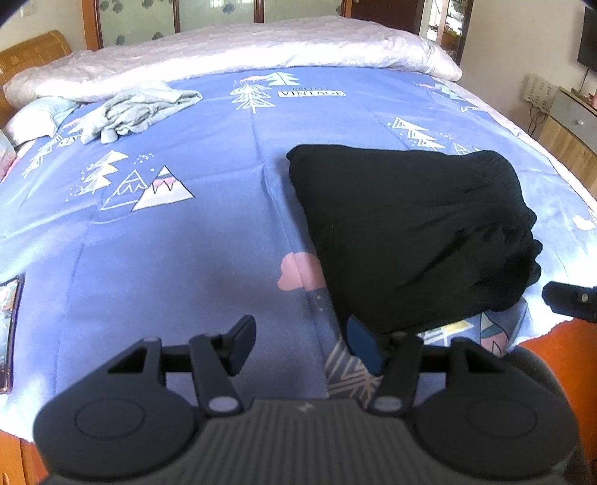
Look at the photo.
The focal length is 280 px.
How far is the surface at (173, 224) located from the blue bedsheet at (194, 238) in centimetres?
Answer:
4.3 cm
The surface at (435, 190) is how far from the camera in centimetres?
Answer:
27.4 cm
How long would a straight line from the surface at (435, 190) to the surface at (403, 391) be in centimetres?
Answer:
26.3 cm
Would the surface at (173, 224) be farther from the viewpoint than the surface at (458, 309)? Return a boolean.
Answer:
True
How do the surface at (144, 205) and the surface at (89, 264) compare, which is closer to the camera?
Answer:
The surface at (89, 264)
